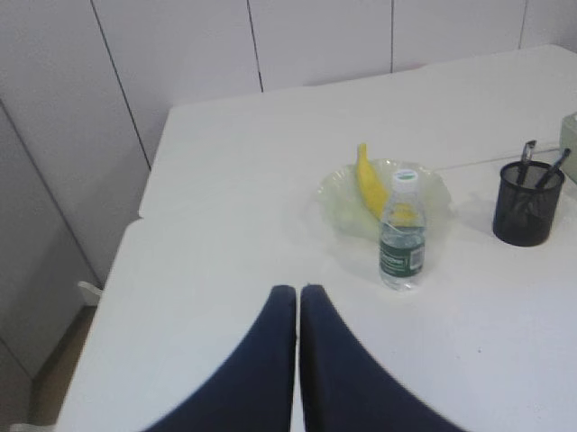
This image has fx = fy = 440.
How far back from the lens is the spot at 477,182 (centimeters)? Roughly 82.4 centimeters.
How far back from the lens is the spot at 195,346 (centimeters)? Roughly 59.1 centimeters.
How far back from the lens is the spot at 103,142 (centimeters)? Roughly 140.7 centimeters.
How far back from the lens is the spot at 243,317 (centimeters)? Roughly 62.5 centimeters.
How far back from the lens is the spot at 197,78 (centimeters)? Roughly 133.1 centimeters.
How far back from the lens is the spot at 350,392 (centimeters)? Roughly 7.1 centimeters.
